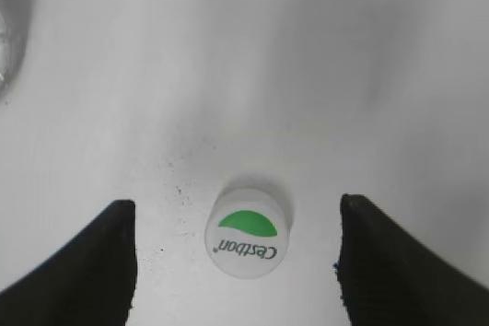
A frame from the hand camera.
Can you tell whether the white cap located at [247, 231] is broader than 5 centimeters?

No.

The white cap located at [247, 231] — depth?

16.3 centimeters from the camera.

